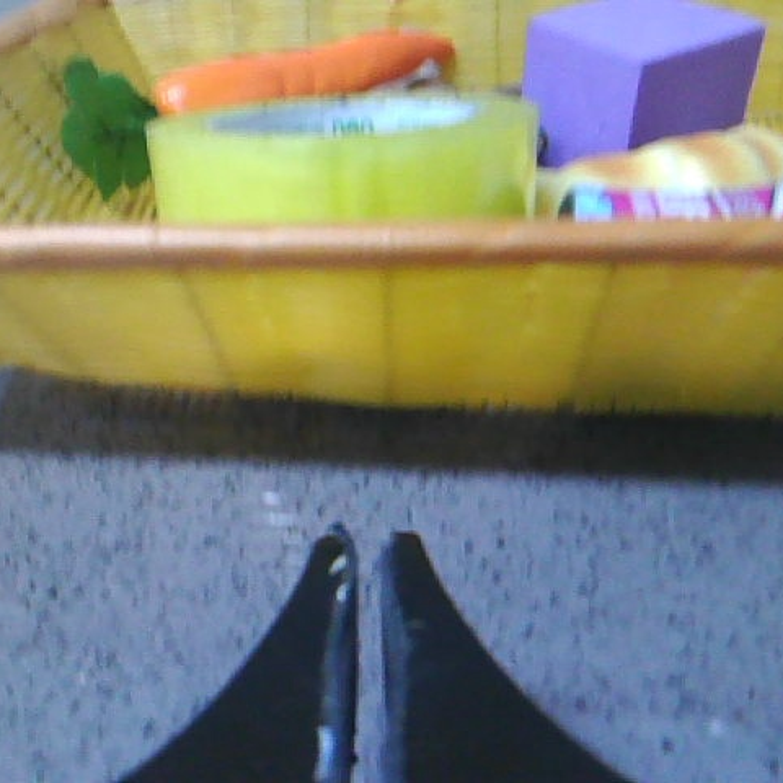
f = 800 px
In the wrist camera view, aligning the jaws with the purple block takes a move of 94 mm to the right and 70 mm up.
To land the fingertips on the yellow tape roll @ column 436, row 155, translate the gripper 20 mm to the right, 53 mm up and 101 mm forward.
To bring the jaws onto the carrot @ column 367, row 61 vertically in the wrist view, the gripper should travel 76 mm up.
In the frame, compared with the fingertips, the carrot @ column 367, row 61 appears higher.
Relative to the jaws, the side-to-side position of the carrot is 8 mm to the right.
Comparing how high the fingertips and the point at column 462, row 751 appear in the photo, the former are higher.
